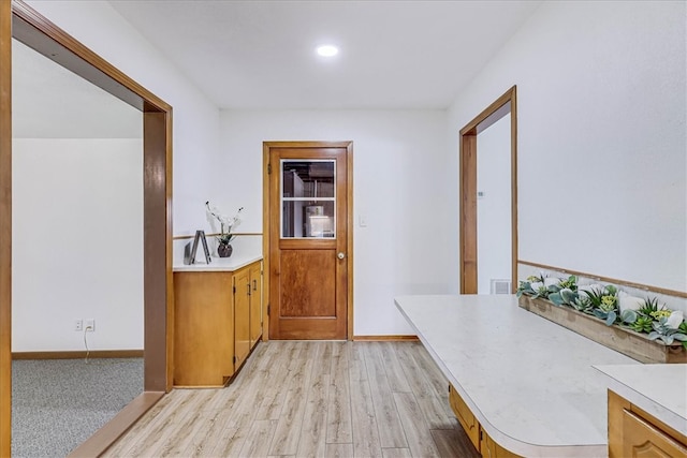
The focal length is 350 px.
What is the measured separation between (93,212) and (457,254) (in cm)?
341

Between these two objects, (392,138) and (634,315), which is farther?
(392,138)

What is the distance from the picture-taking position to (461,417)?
1879mm

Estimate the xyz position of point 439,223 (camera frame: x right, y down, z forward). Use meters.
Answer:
(1.03, -0.06, 3.72)

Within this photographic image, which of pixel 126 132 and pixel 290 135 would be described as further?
pixel 290 135

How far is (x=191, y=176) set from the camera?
3.03m

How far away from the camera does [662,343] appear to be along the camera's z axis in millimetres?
1026

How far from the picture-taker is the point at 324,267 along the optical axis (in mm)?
3734

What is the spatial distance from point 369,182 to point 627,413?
10.2 feet

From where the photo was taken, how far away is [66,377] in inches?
110

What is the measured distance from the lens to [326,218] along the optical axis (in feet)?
12.3

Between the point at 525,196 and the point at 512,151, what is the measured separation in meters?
0.35

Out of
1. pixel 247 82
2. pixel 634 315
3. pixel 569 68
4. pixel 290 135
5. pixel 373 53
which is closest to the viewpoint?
pixel 634 315

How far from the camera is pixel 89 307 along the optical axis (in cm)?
321

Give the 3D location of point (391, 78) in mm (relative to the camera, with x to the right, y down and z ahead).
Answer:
(399, -1256, 2896)

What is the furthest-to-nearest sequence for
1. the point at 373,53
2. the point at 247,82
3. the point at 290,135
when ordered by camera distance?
the point at 290,135 → the point at 247,82 → the point at 373,53

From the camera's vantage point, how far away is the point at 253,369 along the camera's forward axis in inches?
117

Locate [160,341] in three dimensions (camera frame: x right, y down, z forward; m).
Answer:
(-1.34, 0.82, 2.53)

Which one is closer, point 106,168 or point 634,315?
point 634,315

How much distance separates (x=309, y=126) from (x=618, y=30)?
275 centimetres

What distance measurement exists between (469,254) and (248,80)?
2459 millimetres

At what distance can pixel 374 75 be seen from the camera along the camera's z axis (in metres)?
2.83

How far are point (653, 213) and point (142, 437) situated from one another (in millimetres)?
2722
